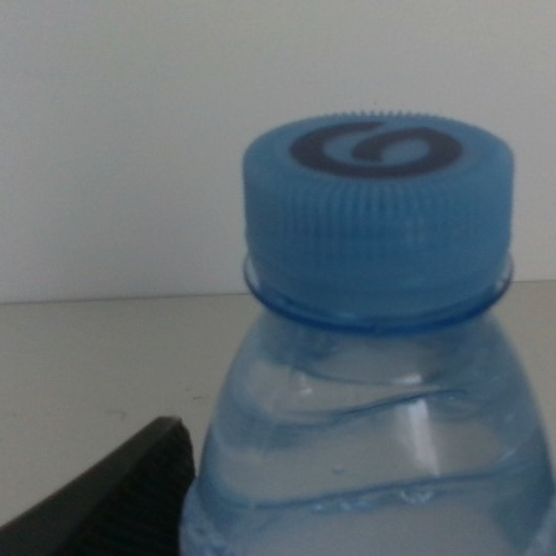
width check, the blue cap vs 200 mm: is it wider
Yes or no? No
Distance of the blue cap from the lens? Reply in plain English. The depth of the blue cap is 350 mm.
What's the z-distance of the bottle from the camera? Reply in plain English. The camera is separated from the bottle by 268 mm.
